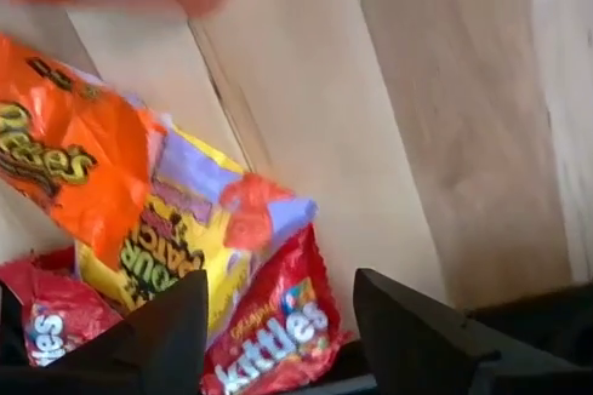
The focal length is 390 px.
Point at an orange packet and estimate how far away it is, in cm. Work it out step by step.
Pixel: (61, 135)
Endpoints: (6, 180), (87, 75)
Apparent size = √((87 - 6)² + (180 - 75)²) = 133 px
True size ≈ 4.4 cm
Depth = focal length × true size / apparent size = 390 × 4.4 / 133 = 12.9 cm
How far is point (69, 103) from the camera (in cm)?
12.2
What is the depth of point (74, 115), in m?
0.122
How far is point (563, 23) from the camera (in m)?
0.112
